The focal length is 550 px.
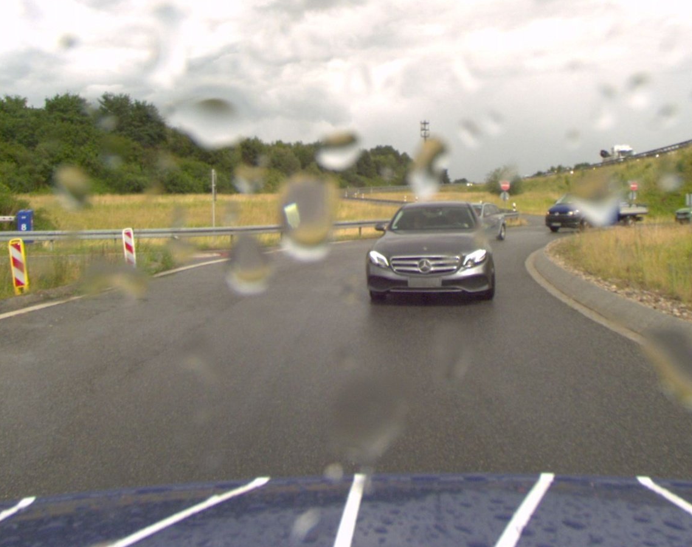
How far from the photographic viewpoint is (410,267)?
7.89 meters

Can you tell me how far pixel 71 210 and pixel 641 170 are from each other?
59.8 metres

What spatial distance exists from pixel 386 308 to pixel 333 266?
17.8 feet

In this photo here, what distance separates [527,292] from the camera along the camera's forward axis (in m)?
9.33

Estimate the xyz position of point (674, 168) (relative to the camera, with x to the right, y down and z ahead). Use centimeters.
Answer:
(2869, -912, 4665)

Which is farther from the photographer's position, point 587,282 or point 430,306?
point 587,282

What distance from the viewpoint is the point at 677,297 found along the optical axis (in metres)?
7.43

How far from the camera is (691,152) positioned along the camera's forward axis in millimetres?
47283

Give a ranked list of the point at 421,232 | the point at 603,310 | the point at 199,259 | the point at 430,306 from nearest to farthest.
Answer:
the point at 603,310
the point at 430,306
the point at 421,232
the point at 199,259

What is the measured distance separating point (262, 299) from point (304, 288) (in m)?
1.16

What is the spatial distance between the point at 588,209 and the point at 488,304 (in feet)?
60.7

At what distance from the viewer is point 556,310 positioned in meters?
7.88

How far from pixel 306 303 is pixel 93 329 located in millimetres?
3138

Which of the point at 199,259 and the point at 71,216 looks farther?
the point at 71,216

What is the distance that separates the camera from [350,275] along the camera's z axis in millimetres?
12133

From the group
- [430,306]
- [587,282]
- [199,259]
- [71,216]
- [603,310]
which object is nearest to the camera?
[603,310]

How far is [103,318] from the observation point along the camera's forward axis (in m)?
8.58

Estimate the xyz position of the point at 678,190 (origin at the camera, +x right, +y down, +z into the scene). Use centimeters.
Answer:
(2727, -681, 4387)

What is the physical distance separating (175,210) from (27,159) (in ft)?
139

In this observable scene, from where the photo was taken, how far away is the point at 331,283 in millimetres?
11106

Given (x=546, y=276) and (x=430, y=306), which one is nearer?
(x=430, y=306)

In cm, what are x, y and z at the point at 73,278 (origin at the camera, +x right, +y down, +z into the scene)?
(-553, 6, 1156)

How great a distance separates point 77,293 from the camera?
411 inches
